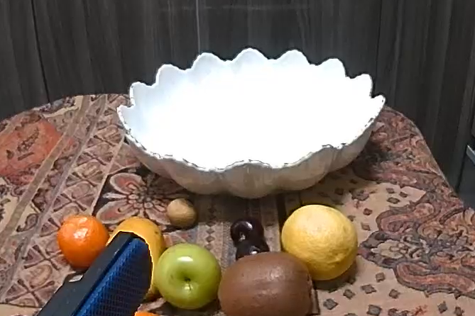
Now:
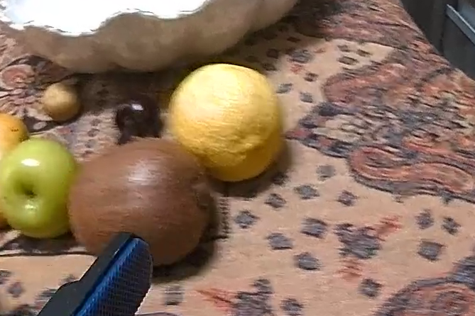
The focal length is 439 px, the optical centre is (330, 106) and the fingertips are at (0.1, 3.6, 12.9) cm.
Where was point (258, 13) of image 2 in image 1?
[333, 164]
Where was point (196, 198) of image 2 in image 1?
[308, 289]
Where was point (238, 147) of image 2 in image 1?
[331, 260]
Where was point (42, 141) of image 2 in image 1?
[194, 245]
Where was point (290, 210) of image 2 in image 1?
[358, 300]
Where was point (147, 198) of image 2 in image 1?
[282, 287]
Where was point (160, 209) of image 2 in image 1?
[290, 294]
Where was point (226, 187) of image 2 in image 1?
[315, 284]
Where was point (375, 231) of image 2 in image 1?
[412, 313]
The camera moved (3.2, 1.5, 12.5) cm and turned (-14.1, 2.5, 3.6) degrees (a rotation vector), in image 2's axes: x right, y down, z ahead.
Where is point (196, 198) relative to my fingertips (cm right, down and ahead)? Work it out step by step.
In image 1: (308, 289)
Lens distortion: large, but it has little effect on this depth
Corrected for the turn = (308, 289) rotated by (14.1, -2.5, -3.6) degrees = (298, 174)
Parallax in x = 298 - 196 = 102 px
Pixels from centre = 298 - 330 = -32 px
Depth = (focal length * move right - pixels from centre * move ahead) / parallax = (439 * 3.2 - (-32) * 12.5) / 102 = (1404.8 - (-400)) / 102 = 1804.8 / 102 = 17.7 cm
Right of the camera ~ -5.6 cm
Down from the camera ~ 3.8 cm
Offset = (right, down, depth) - fingertips = (-5.6, 3.8, 17.7) - (0.1, 3.6, 12.9) = (-5.7, 0.2, 4.8) cm
Is that point where the fingertips would close? no
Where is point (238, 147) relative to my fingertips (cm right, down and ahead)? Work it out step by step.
In image 1: (331, 260)
Lens distortion: small
Corrected for the turn = (331, 260) rotated by (14.1, -2.5, -3.6) degrees = (318, 147)
Parallax in x = 318 - 238 = 80 px
Pixels from centre = 318 - 330 = -12 px
Depth = (focal length * move right - pixels from centre * move ahead) / parallax = (439 * 3.2 - (-12) * 12.5) / 80 = (1404.8 - (-150)) / 80 = 1554.8 / 80 = 19.4 cm
Right of the camera = (x - centre x) * depth / focal length = (238 - 330) * 19.4 / 439 = -4.1 cm
Down from the camera = (y - centre y) * depth / focal length = (147 - 106) * 19.4 / 439 = 1.8 cm
Offset = (right, down, depth) - fingertips = (-4.1, 1.8, 19.4) - (0.1, 3.6, 12.9) = (-4.2, -1.8, 6.5) cm
Is that point where the fingertips would close? no
